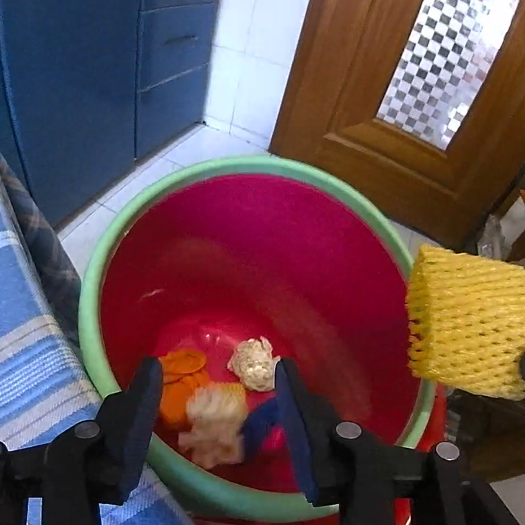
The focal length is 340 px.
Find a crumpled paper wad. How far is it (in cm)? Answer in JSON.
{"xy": [257, 361], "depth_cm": 39.8}
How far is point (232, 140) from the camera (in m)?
1.217
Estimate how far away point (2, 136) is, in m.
0.512
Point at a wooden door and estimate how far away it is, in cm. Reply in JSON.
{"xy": [420, 68], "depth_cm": 67.5}
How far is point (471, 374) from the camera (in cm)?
12.0
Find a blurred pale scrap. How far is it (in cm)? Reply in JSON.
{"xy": [215, 421], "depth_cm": 32.9}
